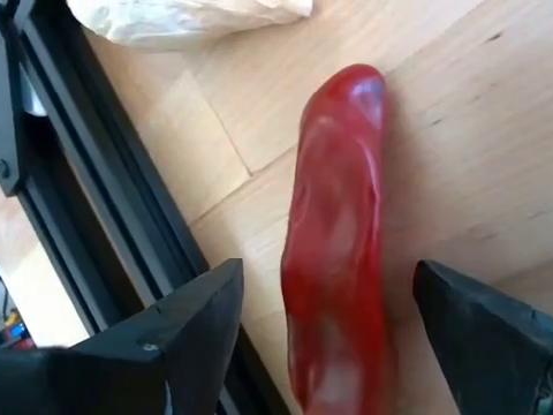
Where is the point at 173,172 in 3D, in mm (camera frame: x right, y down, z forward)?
(-41, -14, 153)

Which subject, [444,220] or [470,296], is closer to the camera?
[470,296]

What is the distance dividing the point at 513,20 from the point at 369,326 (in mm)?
78

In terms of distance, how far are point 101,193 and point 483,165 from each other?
0.139 metres

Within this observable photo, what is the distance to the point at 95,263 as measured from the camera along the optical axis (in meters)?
0.179

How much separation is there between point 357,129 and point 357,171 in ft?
0.033

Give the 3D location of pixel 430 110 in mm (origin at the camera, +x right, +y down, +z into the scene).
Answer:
(40, -25, 95)

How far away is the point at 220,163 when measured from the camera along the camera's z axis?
0.454 feet

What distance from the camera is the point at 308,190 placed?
9.3 cm

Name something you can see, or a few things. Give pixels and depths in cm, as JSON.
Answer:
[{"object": "black frame rail", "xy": [101, 183], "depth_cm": 15.5}, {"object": "red chili pepper", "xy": [339, 231], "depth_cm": 8.8}]

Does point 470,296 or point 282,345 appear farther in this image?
point 282,345

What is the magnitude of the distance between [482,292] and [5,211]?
267 millimetres

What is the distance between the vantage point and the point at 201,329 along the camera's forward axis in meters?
0.073

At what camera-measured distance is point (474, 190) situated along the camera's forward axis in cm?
9.4

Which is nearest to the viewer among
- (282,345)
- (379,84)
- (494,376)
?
(494,376)

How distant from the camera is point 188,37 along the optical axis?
112mm

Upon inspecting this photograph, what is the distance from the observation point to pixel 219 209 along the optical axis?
0.473 ft

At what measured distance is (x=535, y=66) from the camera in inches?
3.17
